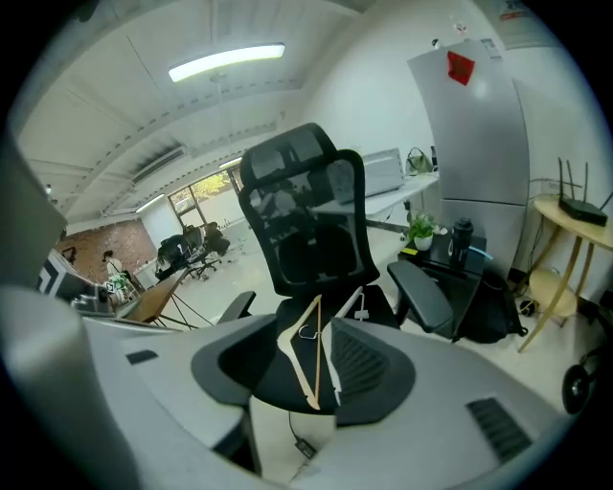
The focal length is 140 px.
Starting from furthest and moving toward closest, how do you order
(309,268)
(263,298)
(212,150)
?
1. (212,150)
2. (263,298)
3. (309,268)

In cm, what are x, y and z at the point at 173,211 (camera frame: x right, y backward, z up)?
(-413.0, -357.2, 96.3)

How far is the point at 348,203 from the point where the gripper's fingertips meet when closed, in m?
0.463

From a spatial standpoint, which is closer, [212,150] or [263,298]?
[263,298]

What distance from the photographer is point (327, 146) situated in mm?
420

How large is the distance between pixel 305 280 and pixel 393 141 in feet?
5.607

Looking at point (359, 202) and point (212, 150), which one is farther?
point (212, 150)

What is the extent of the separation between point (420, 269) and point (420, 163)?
1257mm

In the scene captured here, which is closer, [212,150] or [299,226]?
[299,226]

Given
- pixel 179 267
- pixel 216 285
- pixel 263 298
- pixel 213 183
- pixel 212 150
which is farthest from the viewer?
pixel 213 183

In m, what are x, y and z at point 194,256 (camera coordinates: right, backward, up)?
(-2.076, -2.334, -0.275)

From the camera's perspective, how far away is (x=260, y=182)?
1.686 ft

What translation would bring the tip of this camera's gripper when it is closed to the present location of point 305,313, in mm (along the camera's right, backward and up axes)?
(8, -452, -245)

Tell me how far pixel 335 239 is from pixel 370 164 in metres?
0.530

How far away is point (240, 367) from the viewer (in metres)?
0.062

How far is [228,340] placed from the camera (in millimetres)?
61

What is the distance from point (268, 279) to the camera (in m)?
1.863

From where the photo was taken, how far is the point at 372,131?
1.393m

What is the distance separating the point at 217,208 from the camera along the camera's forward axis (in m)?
4.142

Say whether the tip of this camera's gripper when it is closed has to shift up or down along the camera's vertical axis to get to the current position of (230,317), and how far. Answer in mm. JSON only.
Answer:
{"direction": "down", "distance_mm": 199}

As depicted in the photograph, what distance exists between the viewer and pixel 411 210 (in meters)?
1.456

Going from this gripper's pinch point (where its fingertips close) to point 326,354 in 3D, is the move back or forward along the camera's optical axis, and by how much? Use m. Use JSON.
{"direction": "forward", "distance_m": 0.276}

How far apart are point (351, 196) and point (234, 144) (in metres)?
4.366

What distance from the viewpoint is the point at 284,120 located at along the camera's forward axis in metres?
2.932

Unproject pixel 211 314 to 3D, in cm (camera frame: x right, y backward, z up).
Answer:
(-115.9, -149.1, -90.5)

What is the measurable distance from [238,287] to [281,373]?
1.753 meters

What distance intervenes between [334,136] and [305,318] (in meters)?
2.468
